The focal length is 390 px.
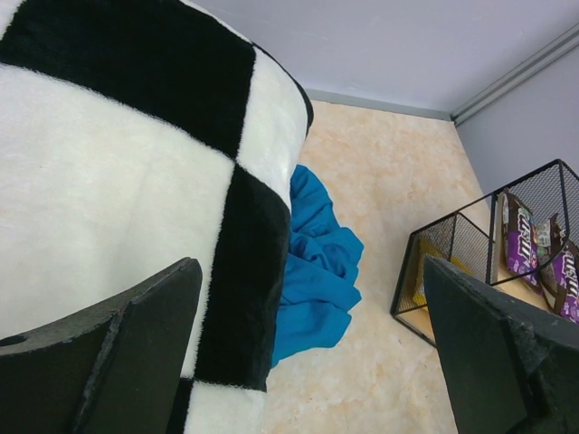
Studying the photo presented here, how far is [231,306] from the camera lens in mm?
256

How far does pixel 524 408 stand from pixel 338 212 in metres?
0.503

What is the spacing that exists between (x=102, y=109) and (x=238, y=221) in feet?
0.363

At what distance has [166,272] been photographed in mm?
126

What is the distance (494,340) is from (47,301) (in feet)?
0.626

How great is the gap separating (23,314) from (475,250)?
0.520 m

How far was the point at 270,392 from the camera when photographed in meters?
0.425

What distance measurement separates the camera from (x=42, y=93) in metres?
0.232

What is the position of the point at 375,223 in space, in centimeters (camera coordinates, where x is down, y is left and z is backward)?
(1.0, -13.6, -60.9)

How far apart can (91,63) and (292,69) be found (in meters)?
0.416

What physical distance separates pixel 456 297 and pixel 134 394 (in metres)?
0.091

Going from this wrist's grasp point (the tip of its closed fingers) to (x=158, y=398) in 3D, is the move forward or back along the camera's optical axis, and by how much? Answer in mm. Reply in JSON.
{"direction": "back", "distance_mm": 40}

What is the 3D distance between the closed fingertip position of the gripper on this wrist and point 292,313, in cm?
29.0

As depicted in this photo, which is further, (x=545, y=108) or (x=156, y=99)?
(x=545, y=108)

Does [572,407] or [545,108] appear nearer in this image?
[572,407]

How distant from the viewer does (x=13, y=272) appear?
0.616 ft

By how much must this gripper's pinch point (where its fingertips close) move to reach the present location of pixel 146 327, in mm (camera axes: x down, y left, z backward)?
(9, 44, 49)

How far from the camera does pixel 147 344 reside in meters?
0.102

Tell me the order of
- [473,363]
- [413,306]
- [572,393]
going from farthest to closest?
[413,306] → [473,363] → [572,393]

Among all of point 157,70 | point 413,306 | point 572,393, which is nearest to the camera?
point 572,393

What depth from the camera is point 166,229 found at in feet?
0.778

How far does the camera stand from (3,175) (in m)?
0.204

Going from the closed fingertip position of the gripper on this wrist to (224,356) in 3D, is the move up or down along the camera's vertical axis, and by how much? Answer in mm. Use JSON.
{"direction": "down", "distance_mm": 66}

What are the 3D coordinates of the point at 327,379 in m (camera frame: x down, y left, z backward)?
(0.195, -0.047, -0.465)

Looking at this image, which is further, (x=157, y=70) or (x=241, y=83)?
(x=241, y=83)

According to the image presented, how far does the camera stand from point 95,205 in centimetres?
21.8

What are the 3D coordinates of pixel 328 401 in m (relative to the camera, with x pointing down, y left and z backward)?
(0.217, -0.047, -0.455)
